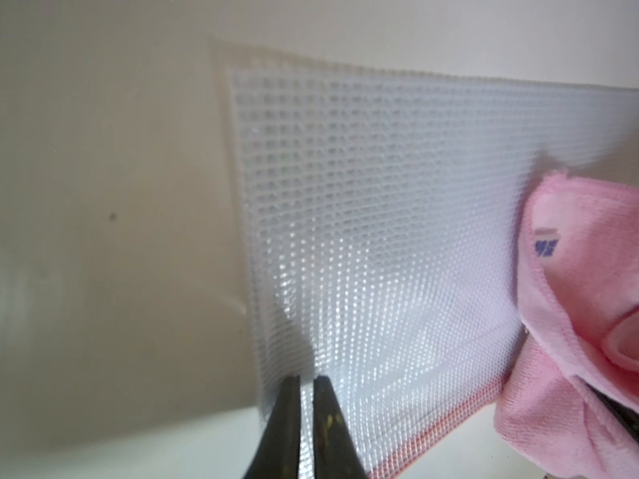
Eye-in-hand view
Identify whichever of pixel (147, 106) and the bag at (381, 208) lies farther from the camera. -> The bag at (381, 208), I'd say.
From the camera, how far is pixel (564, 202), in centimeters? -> Roughly 13.2 cm from the viewpoint.
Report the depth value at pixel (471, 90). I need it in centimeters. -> Depth: 8.5 cm.
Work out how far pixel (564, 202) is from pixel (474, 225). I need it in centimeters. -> I get 5.9 cm.
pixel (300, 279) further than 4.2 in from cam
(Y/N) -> N
